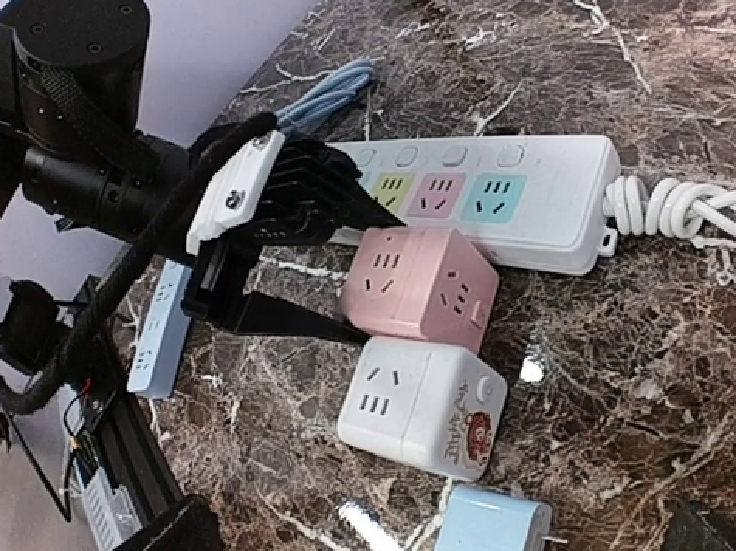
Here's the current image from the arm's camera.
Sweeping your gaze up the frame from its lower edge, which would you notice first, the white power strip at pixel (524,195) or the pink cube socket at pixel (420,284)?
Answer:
the pink cube socket
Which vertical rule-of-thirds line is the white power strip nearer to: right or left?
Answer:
right
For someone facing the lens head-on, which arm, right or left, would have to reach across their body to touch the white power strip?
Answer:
right
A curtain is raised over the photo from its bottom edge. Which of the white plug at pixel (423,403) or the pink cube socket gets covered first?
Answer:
the white plug
